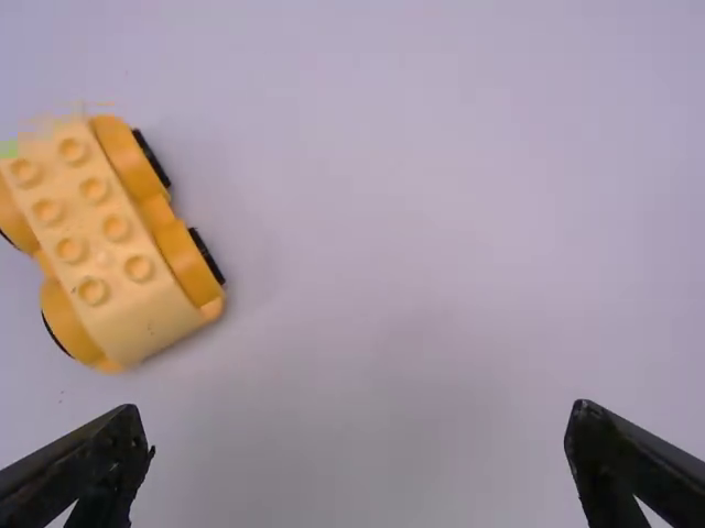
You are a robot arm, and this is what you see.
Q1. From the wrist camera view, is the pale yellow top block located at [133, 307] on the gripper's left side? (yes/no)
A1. Yes

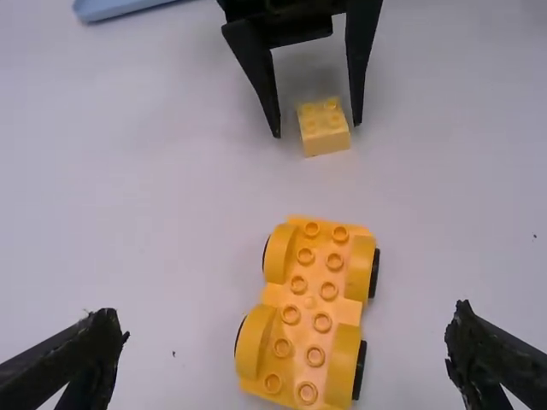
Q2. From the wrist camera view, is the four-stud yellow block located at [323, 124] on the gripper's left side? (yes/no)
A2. No

